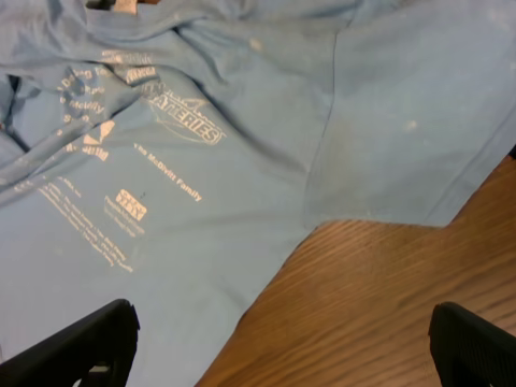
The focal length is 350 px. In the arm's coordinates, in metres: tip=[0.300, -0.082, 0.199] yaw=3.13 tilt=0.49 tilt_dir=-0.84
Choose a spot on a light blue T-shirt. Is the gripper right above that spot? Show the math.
Light blue T-shirt: pixel (223, 123)
Where the gripper would land: (368, 216)
Offset right in the picture ≈ -0.137 m
Offset up in the picture ≈ 0.082 m
Picture right, in the arm's axes = (cos(yaw), sin(yaw)) = (cos(3.13), sin(3.13)) = (-1.000, 0.012)
Picture up, in the arm's axes = (-sin(yaw), cos(yaw)) = (-0.012, -1.000)
Move = offset right × picture right + offset up × picture up = -0.137 × (-1.000, 0.012) + 0.082 × (-0.012, -1.000) = (0.136, -0.084) m
New position = tip + move = (0.300, -0.082) + (0.136, -0.084) = (0.436, -0.166) m
Distance to move = √(0.136² + (-0.084)²) = 0.160 m
Lined up (within 0.02 m)? 0.160 ≥ 0.02, so no
